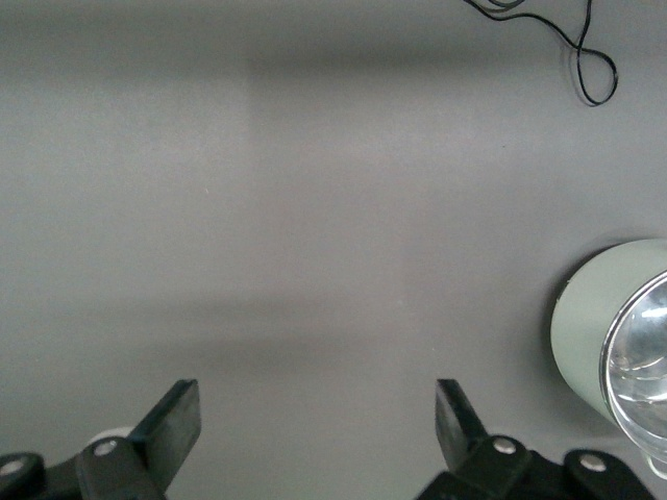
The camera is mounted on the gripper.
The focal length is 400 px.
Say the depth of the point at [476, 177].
Approx. 54.3 centimetres.

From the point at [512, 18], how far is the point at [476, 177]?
Approx. 20.4 centimetres.

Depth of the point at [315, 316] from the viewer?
Approx. 58.0 centimetres.

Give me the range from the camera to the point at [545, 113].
Approx. 52.8 centimetres.

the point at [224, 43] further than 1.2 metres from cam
No.

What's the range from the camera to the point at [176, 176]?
Approx. 55.3 centimetres.

